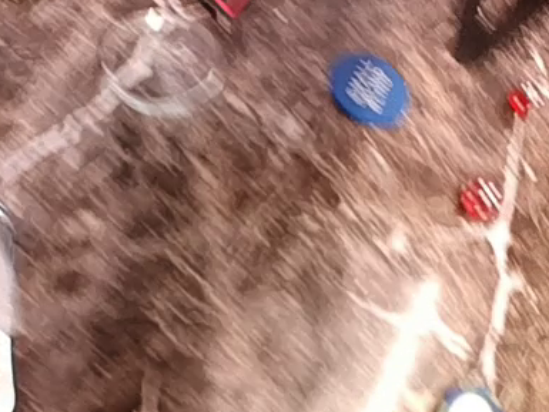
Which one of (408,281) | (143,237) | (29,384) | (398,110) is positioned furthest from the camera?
(398,110)

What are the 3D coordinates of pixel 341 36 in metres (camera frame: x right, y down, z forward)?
(0.041, -0.102, 0.281)

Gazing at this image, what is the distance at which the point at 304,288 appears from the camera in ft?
0.73

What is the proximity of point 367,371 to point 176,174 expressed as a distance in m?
0.13

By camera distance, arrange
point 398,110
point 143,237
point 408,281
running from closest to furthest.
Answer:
point 143,237 → point 408,281 → point 398,110

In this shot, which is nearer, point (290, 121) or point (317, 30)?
point (290, 121)

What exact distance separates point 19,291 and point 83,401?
56 millimetres

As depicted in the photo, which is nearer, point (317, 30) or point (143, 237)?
point (143, 237)

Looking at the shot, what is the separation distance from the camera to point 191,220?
221 millimetres

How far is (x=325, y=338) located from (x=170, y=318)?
7.0 cm

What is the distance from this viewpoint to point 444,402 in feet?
0.71

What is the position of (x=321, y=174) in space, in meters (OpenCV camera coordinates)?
(0.024, -0.016, 0.244)

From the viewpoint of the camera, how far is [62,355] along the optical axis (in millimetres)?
187

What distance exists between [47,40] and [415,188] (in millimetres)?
215

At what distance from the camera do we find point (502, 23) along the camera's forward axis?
0.18 m

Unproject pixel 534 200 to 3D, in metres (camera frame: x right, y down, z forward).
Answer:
(0.161, -0.005, 0.274)

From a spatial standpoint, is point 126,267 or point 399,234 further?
point 399,234

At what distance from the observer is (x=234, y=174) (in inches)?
9.21

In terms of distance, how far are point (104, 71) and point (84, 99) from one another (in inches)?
0.73

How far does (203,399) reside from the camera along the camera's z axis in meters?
0.19

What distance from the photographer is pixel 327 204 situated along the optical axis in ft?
0.79

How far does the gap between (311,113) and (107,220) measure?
0.12 meters

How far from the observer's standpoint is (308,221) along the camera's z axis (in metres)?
0.23
